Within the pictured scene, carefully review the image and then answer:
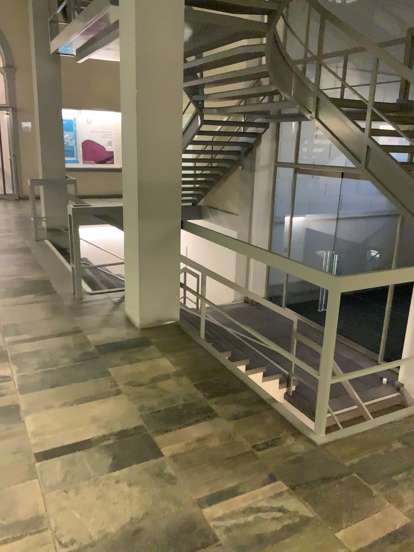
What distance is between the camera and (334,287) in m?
2.32

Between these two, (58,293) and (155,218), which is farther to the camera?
(58,293)

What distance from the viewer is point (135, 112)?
3.36m

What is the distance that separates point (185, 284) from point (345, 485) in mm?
2122

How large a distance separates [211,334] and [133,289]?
0.74 m

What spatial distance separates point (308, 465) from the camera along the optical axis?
7.29 ft

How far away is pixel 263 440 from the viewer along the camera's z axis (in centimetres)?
241

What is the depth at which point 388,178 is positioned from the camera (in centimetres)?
455

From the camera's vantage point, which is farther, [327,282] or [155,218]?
[155,218]

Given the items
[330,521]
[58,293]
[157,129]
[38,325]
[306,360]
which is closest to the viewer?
[330,521]

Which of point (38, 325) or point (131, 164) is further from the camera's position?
point (38, 325)

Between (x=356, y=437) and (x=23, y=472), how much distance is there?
168 centimetres

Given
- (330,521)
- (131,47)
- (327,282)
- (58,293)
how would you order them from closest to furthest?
(330,521), (327,282), (131,47), (58,293)

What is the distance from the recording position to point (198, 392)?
287cm

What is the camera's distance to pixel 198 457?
2264mm

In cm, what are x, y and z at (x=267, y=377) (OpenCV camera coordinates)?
(37, 66, 281)

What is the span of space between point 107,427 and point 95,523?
2.12 feet

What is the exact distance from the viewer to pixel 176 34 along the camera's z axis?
11.1ft

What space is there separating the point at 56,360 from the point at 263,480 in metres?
1.74

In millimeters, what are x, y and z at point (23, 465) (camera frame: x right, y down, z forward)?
(-858, 921, 2158)

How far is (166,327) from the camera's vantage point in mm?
3879

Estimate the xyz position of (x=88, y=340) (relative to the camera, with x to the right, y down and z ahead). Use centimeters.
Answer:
(-91, 55, 356)

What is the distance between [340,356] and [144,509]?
1383 mm
